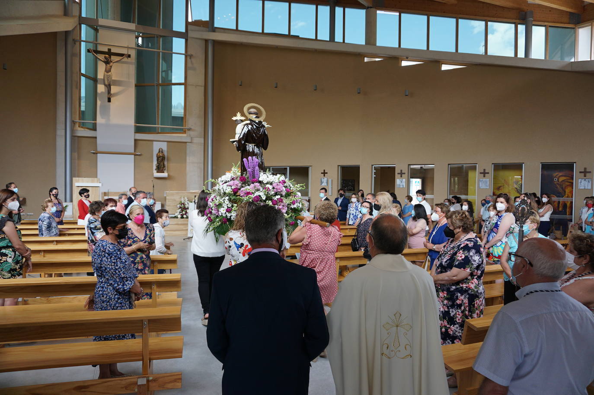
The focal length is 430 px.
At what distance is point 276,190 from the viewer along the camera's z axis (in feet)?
15.6

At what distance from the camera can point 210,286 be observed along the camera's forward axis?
4621 mm

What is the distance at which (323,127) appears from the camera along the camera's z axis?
1598 cm

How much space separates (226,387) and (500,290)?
3.96m

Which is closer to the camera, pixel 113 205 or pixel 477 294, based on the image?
pixel 477 294

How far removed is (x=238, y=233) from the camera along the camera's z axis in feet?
13.0

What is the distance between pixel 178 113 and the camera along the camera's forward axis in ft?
55.5

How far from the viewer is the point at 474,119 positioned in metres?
13.8

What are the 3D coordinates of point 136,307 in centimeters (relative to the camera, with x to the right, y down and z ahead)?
(-138, 95, 374)

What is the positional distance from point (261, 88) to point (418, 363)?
15.2 m

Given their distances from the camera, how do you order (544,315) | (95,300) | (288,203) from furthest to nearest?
(288,203), (95,300), (544,315)

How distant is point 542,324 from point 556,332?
0.17ft

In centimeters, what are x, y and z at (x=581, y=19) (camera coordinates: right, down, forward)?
(903, -565, 1377)

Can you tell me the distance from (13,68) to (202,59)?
20.4 ft

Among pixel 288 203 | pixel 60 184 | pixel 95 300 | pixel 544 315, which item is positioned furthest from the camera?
pixel 60 184

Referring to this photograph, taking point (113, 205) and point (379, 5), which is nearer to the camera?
point (113, 205)

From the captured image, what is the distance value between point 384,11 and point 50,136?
12.4m

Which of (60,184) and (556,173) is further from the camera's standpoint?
(60,184)

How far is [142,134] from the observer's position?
16.6 meters

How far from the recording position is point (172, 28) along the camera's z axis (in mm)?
16766

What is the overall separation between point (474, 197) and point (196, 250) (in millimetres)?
11447

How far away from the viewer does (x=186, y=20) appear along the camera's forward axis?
54.1 ft

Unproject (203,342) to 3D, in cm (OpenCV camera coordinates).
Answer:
(-87, 135, 404)
